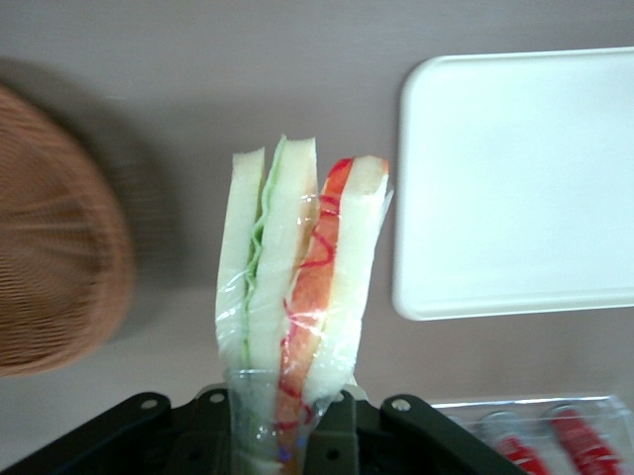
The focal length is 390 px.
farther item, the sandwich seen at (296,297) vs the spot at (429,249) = spot at (429,249)
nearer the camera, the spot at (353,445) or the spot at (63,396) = spot at (353,445)
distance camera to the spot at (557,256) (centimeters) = 40.5
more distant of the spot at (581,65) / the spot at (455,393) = spot at (455,393)
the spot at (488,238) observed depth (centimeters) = 39.2
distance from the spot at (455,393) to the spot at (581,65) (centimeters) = 38.4
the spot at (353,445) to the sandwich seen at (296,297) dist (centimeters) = 4.2
